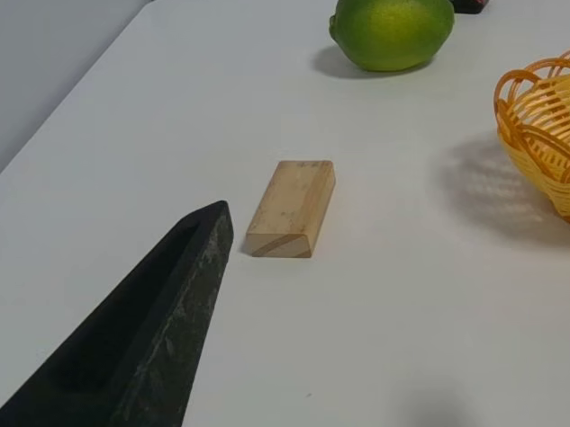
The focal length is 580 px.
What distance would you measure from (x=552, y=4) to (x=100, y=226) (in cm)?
40.5

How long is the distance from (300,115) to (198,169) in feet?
0.257

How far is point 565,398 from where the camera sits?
19.3cm

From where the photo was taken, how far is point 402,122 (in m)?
0.361

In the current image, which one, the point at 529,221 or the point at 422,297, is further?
the point at 529,221

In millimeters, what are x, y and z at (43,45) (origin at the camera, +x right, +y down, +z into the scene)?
(-176, -125, 477)

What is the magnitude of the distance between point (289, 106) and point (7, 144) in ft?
0.626

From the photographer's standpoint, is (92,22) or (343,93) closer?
(343,93)

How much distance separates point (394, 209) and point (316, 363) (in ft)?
0.326

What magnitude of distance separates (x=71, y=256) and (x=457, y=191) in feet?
0.662

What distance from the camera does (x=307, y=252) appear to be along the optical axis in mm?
277

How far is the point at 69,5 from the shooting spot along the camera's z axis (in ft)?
1.684

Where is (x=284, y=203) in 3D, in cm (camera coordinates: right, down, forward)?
(0.1, -0.5, 28.9)

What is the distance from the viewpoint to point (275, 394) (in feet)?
0.737

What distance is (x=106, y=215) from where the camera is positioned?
34.4cm

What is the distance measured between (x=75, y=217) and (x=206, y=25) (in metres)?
0.277

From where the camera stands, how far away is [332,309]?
25.1 cm

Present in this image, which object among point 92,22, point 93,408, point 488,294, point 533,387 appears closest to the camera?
point 93,408

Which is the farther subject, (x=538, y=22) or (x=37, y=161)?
(x=538, y=22)

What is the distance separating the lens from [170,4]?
2.026 ft

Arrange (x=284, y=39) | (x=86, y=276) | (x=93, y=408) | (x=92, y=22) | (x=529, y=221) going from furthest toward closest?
1. (x=92, y=22)
2. (x=284, y=39)
3. (x=86, y=276)
4. (x=529, y=221)
5. (x=93, y=408)

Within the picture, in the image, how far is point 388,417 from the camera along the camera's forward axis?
20.5 cm

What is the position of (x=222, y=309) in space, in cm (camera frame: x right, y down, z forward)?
(-2.6, 4.3, 26.4)
